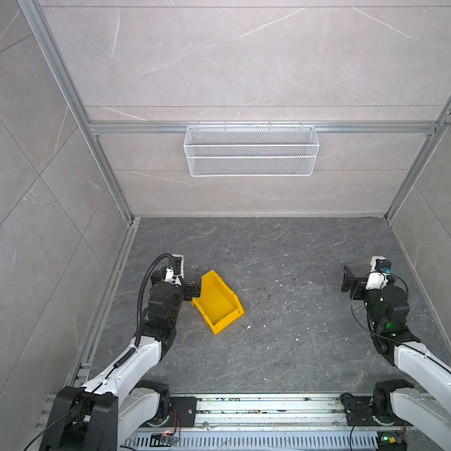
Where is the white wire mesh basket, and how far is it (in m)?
(206, 155), 0.904 m
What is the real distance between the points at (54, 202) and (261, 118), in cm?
69.3
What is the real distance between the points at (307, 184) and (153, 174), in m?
0.638
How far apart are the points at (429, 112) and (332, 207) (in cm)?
48.3
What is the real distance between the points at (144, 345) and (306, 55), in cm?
87.3
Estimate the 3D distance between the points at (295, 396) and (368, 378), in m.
0.226
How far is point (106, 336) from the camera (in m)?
0.891
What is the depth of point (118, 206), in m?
1.185
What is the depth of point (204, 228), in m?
1.198
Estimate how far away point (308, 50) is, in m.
0.777
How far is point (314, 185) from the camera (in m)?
1.152
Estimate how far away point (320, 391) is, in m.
0.790
